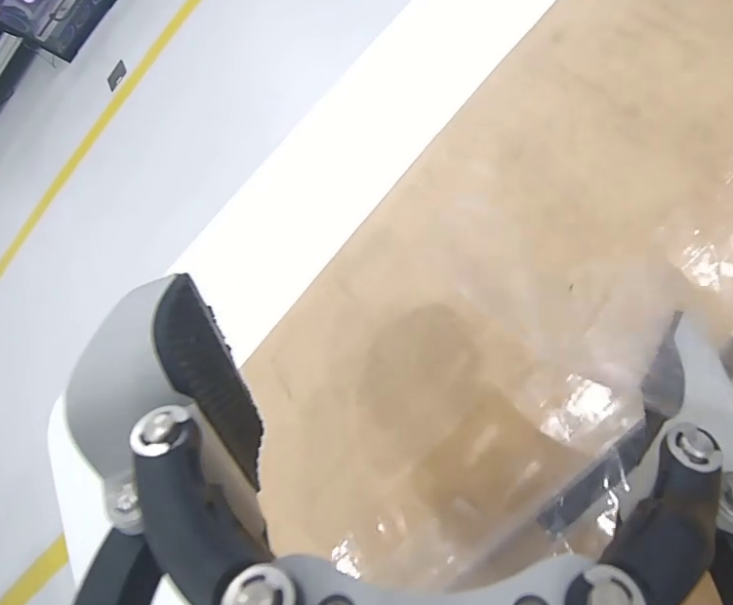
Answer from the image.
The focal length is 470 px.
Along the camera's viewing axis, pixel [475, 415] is 0.14 meters out.
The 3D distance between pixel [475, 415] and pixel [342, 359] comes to 0.06 meters.
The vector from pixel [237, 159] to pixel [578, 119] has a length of 1.49 meters.
